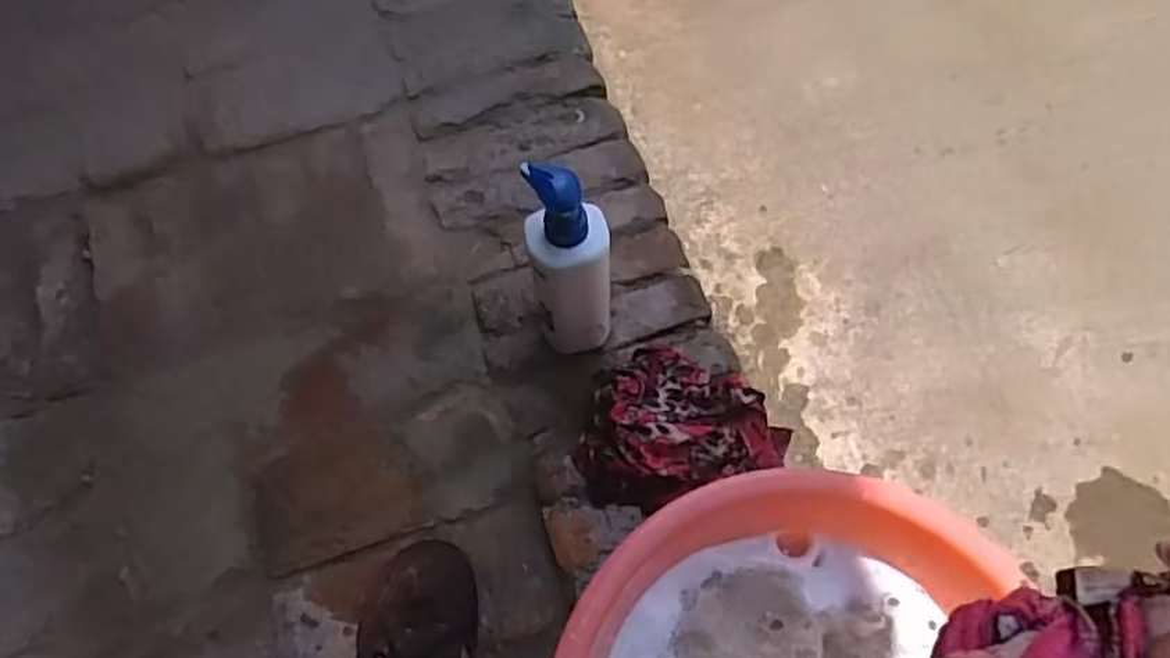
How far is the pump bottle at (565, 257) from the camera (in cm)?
69.7
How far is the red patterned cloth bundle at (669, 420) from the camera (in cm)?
72.2
